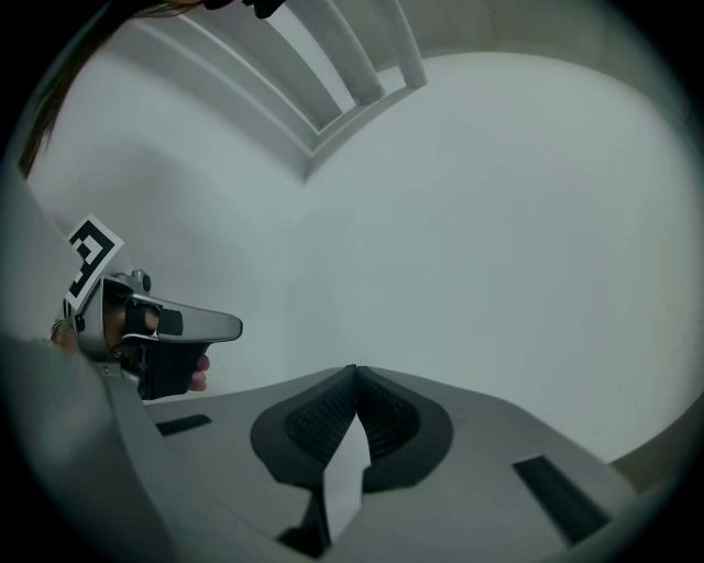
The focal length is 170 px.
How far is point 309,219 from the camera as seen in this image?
526 millimetres

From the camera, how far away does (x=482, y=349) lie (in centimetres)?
23.7

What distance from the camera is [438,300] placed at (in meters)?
0.29

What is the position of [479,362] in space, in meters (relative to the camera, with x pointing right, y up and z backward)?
(0.220, -0.141, -0.235)

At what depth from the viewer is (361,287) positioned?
14.93 inches

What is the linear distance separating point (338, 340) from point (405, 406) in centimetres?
33.6

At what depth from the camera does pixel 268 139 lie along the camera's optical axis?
17.74 inches

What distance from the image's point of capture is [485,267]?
0.854 feet

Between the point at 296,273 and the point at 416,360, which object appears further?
the point at 296,273

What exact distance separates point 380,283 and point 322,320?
175 mm

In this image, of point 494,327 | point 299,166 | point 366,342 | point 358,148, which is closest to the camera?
point 494,327

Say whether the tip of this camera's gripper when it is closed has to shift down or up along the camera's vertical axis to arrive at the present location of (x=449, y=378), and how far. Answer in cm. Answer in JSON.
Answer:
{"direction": "down", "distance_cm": 12.3}

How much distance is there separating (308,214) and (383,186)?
26.8cm

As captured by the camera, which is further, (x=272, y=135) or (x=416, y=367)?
(x=272, y=135)

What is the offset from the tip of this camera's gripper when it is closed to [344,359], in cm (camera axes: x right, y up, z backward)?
(-1.3, -12.4, -25.6)

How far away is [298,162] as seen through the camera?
59.4 cm

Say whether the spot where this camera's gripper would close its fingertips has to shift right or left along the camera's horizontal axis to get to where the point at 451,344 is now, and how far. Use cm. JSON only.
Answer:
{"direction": "right", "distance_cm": 18.4}

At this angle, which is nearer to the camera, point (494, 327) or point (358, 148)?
point (494, 327)

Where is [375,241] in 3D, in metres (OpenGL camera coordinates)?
(0.052, 0.098, -0.386)

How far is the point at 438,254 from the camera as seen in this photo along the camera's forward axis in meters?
0.31

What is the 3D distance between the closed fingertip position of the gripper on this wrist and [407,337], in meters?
0.24

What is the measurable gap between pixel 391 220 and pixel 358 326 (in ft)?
0.85

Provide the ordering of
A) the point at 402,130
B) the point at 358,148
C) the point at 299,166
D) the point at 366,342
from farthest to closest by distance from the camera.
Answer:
the point at 299,166 → the point at 358,148 → the point at 402,130 → the point at 366,342

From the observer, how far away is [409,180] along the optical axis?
0.38m

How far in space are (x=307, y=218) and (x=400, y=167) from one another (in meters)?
0.33

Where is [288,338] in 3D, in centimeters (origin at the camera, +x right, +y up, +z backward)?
(-19.3, -16.6, -46.3)

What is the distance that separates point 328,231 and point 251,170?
32.6 cm
